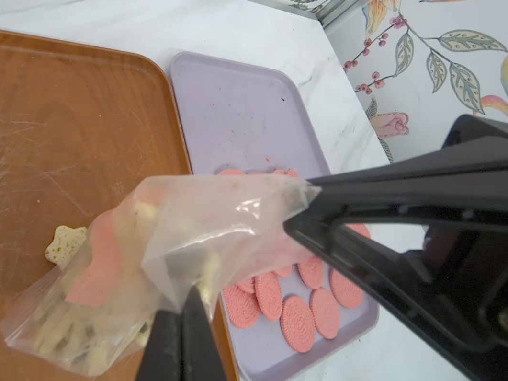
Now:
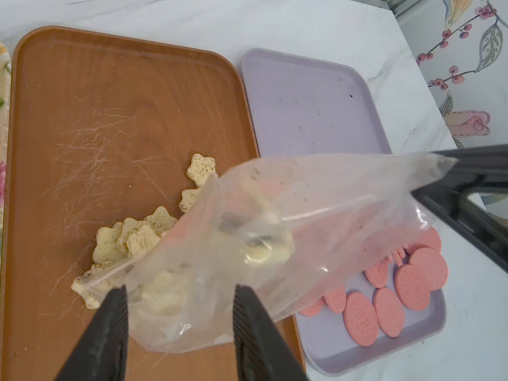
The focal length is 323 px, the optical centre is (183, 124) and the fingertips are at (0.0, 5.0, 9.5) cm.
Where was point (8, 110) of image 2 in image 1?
out of view
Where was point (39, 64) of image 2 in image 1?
out of view
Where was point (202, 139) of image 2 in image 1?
[126, 146]
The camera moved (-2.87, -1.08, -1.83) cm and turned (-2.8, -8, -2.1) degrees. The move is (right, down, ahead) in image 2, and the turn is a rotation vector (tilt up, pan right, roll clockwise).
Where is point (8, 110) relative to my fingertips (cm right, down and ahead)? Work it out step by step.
In image 1: out of view, so can't triangulate
Depth by eye ~ 23.1 cm
Right of the camera = (x - centre x) * depth / focal length = (8 - 183) * 23.1 / 323 = -12.5 cm
Down from the camera = (y - centre y) * depth / focal length = (110 - 124) * 23.1 / 323 = -1.0 cm
Offset = (right, down, depth) - fingertips = (-12.5, -1.0, 23.1) - (0.0, 5.0, 9.5) = (-12.5, -6.0, 13.6) cm
Would the fingertips close on that exact spot? no
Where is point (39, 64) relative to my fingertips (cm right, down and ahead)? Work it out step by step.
In image 1: out of view, so can't triangulate
Depth by eye ~ 26.7 cm
Right of the camera ~ -11.8 cm
Down from the camera ~ -4.6 cm
Offset = (right, down, depth) - fingertips = (-11.8, -4.6, 26.7) - (0.0, 5.0, 9.5) = (-11.8, -9.6, 17.2) cm
Would the fingertips close on that exact spot? no
